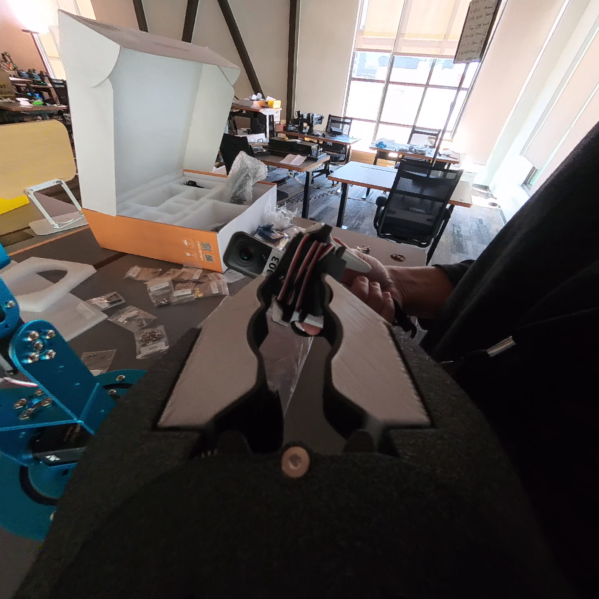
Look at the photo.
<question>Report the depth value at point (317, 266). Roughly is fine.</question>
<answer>Approximately 15cm.</answer>
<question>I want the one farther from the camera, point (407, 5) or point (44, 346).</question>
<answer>It's point (407, 5).</answer>
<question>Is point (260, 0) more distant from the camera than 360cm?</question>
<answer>yes</answer>
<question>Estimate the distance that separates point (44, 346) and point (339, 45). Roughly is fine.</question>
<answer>Roughly 658cm.</answer>
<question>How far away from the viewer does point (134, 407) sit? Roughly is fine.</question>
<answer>I'd say 7cm.</answer>
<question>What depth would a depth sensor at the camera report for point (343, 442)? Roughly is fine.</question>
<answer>Estimated at 28cm.</answer>
